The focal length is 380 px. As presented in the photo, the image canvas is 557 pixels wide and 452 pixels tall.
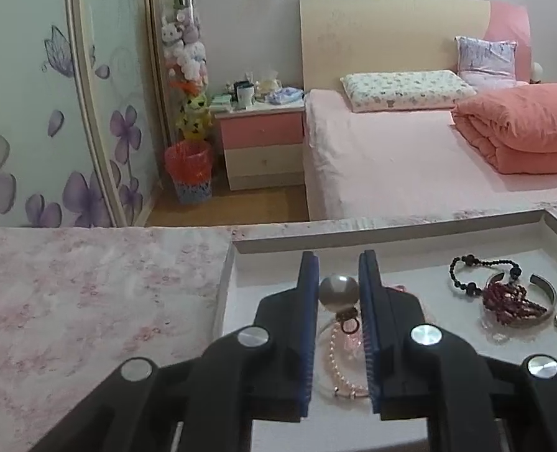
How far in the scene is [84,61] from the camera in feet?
4.186

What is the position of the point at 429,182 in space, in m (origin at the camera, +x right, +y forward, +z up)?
(0.469, 1.118, 0.131)

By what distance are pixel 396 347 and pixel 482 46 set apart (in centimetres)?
232.0

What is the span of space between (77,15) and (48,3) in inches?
6.75

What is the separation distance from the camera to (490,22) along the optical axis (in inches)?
71.41

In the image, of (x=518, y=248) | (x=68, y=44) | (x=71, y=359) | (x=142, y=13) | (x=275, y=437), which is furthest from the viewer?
(x=142, y=13)

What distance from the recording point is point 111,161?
159.1 cm

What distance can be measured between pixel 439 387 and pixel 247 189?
2.092 metres

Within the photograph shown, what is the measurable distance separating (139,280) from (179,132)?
199.5 cm

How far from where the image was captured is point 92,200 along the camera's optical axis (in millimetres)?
1458

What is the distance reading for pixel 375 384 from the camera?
7.2cm

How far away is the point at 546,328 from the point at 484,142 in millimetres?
1200

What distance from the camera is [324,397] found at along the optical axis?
0.789ft

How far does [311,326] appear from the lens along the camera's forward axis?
0.296ft

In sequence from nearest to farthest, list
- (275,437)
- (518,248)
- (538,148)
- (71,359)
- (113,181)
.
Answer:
(275,437), (71,359), (518,248), (538,148), (113,181)

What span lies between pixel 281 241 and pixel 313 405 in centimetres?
15.9

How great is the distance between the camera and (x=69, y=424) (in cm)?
6.0

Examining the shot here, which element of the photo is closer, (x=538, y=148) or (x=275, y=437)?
(x=275, y=437)

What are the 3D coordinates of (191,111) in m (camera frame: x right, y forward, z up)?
(-0.499, 2.022, 0.619)

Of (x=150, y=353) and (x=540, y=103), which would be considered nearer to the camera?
(x=150, y=353)

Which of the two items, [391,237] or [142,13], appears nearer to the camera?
[391,237]

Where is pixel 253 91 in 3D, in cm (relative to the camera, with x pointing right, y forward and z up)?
(-14.9, 197.4, 71.9)

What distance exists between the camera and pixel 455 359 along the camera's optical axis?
6.9cm
